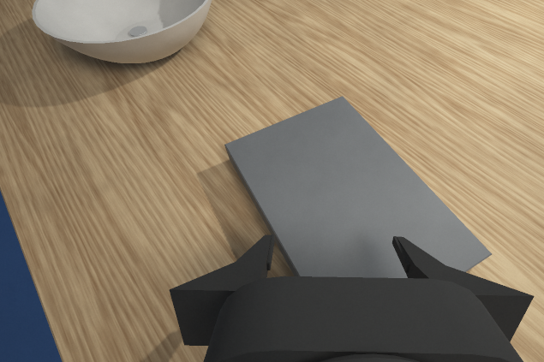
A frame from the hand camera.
**What is the full left/right, up/down, forward/back move of the jaws toward the coin? Reply in plain English.**
In the tool frame, the coin is offset from the fingertips by 21.4 centimeters to the left, 11.4 centimeters up and 25.7 centimeters forward.

**if the hand moves 2.8 centimeters straight ahead, does it still fall short of the spot at pixel (391, 201)
Yes or no?**
Yes.

**Describe the move, relative to the hand, that would put the fingertips at the bowl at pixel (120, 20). Reply in plain English.**
The TCP reaches the bowl after a tool-frame translation of 24.2 centimeters to the left, 12.7 centimeters up and 27.5 centimeters forward.

**How far forward must the end effector still travel before its fingertips draw level with the box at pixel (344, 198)? Reply in plain English.**
Measured along the approach axis, the fingertips are short of the box by 4.8 centimeters.

**Give the straight-line distance between the spot at pixel (426, 240) and the tool tip. Reply in plain English.**
The Euclidean distance from the gripper fingertips to the spot at pixel (426, 240) is 6.9 centimeters.

**left or right of the gripper, the box? Reply in plain English.**
Horizontally, the box is offset from the gripper to the right.

**aim check on the spot at pixel (391, 201), tolerance 3.1 centimeters
Yes or no?**
No.

